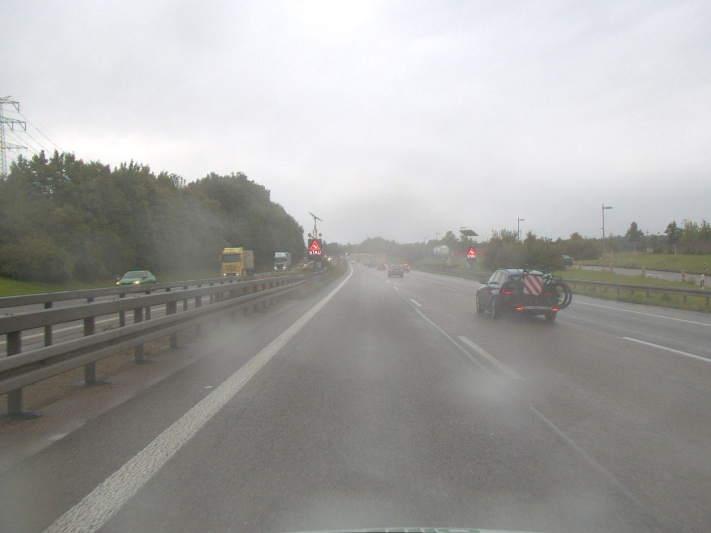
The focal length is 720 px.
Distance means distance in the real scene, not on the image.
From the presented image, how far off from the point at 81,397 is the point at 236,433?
284cm

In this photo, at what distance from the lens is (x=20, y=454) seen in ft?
19.7

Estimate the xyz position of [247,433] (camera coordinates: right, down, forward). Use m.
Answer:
(-0.98, 1.46, 6.62)

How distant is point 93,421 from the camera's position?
7261 mm

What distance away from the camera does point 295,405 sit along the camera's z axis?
7828mm

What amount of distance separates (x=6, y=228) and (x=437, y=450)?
62149mm

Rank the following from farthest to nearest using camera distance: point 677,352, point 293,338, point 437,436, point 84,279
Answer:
point 84,279 → point 293,338 → point 677,352 → point 437,436

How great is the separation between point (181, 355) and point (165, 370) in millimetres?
1907

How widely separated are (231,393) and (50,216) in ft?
232

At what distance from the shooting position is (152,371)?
10566 mm

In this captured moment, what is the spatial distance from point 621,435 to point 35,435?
542 cm

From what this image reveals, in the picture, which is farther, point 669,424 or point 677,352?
point 677,352

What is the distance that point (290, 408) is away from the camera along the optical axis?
7.82 m

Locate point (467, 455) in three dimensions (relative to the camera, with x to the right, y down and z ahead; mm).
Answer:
(921, 1472, 5850)

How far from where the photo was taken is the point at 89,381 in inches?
381

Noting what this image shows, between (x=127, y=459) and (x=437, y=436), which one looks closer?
(x=127, y=459)

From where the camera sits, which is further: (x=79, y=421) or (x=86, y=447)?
(x=79, y=421)

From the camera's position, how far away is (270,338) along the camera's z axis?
1504 centimetres

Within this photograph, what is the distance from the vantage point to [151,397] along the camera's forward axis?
27.7ft

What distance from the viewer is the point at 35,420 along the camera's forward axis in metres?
7.23

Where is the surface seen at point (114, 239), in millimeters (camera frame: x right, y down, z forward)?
(-25056, -2690, 75793)

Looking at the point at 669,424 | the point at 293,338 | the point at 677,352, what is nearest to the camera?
the point at 669,424

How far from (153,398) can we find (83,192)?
7445cm
